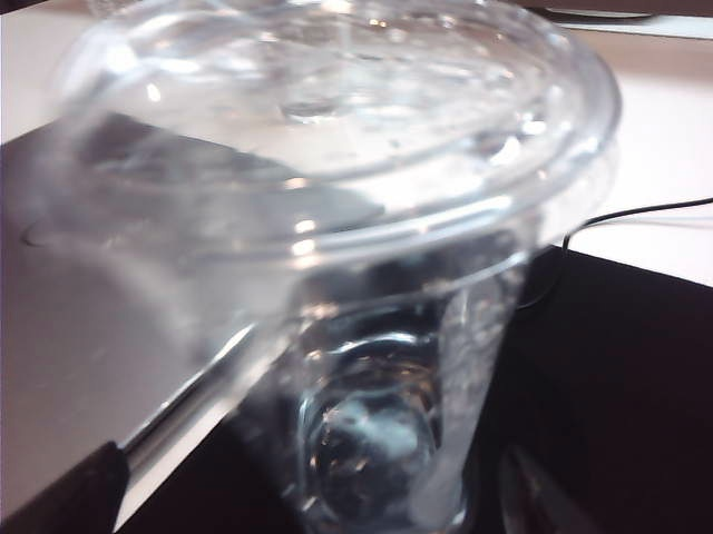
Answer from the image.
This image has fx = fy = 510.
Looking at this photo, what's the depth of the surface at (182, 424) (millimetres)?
Estimated at 205 millimetres.
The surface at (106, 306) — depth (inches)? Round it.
About 10 inches.
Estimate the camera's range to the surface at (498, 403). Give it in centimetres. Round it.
Looks like 20 centimetres.
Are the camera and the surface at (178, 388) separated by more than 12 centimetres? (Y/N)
Y
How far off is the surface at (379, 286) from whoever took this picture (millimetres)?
I'd estimate 244 millimetres.
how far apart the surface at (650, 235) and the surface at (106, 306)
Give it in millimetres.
Approximately 280 millimetres.
